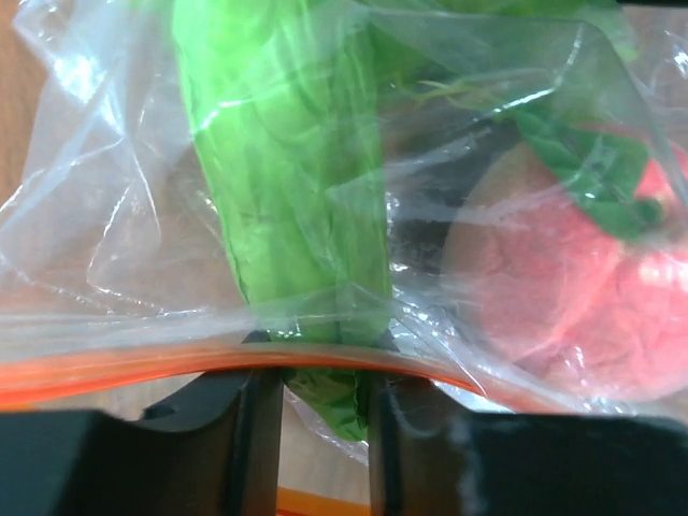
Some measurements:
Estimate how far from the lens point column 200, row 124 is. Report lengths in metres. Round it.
0.15

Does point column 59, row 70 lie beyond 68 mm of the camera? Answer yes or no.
Yes

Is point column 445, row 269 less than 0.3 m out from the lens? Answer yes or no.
Yes

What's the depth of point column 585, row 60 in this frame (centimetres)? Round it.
15

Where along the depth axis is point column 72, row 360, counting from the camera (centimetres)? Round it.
14

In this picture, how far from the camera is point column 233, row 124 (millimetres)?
139

